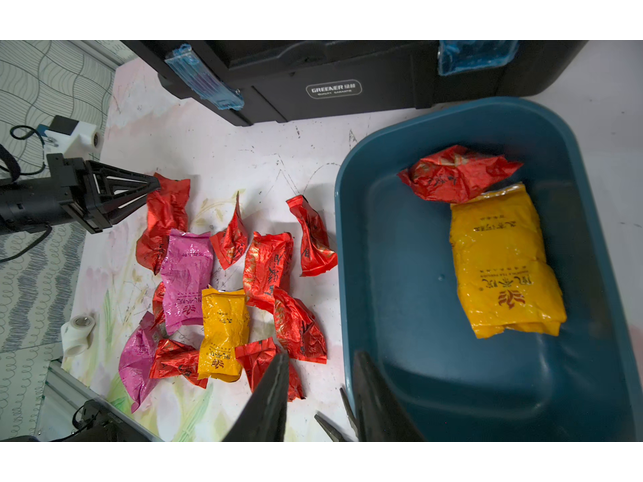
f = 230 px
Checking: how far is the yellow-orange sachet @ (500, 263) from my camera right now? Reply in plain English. The range from the camera to the yellow-orange sachet @ (500, 263) is 176 mm.
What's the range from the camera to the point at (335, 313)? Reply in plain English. From the look of it, the point at (335, 313) is 263 mm from the camera.
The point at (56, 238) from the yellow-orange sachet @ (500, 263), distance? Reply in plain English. The distance separating the point at (56, 238) and the yellow-orange sachet @ (500, 263) is roughly 849 mm.
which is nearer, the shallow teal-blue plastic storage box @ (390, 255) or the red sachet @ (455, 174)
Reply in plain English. When the shallow teal-blue plastic storage box @ (390, 255) and the red sachet @ (455, 174) are compared by distance to the camera, the closer is the red sachet.
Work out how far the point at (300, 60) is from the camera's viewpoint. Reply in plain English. The point at (300, 60) is at a depth of 199 mm.
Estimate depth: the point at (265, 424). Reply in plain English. The distance between the lens and the point at (265, 424) is 65 mm.
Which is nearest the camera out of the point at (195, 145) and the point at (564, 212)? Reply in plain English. In the comparison between the point at (195, 145) and the point at (564, 212), the closer to the camera is the point at (564, 212).
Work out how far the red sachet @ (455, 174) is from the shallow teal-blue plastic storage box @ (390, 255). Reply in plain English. Measured point to point, the red sachet @ (455, 174) and the shallow teal-blue plastic storage box @ (390, 255) are 94 mm apart.
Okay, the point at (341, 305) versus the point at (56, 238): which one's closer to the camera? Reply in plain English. The point at (341, 305) and the point at (56, 238) differ in depth, and the closer of them is the point at (341, 305).
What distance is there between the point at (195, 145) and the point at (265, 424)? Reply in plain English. The real-world distance between the point at (195, 145) and the point at (265, 424) is approximately 455 mm.
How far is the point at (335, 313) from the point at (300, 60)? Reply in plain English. The 3D distance between the point at (335, 313) and the point at (300, 60) comes to 241 mm.
